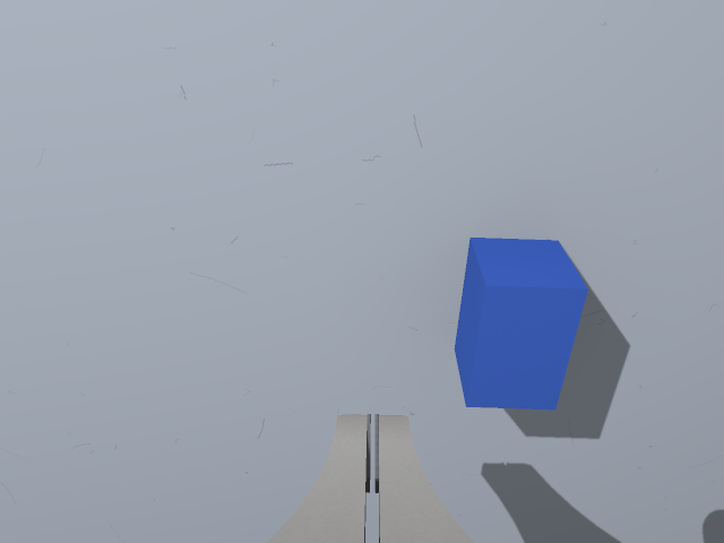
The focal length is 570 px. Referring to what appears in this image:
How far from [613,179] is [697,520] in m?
0.14

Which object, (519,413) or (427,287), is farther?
(519,413)

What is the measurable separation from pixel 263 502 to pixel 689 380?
5.79 inches

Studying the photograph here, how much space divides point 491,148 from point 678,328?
7.9 centimetres

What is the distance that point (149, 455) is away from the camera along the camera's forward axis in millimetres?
194

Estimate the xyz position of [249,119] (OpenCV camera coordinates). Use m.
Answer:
(-0.027, -0.036, 0.136)

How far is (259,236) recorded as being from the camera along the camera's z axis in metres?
0.15

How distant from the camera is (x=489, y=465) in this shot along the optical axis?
194mm

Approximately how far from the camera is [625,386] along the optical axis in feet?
0.57

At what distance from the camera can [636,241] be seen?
15.0 cm

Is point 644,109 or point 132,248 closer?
point 644,109

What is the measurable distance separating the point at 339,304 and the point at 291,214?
3.0 cm

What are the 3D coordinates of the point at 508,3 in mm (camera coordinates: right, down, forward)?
(31, -57, 122)

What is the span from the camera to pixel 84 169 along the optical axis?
14.3 centimetres

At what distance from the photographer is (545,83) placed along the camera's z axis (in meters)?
0.13

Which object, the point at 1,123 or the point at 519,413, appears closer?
the point at 1,123

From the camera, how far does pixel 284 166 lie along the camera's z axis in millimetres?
142
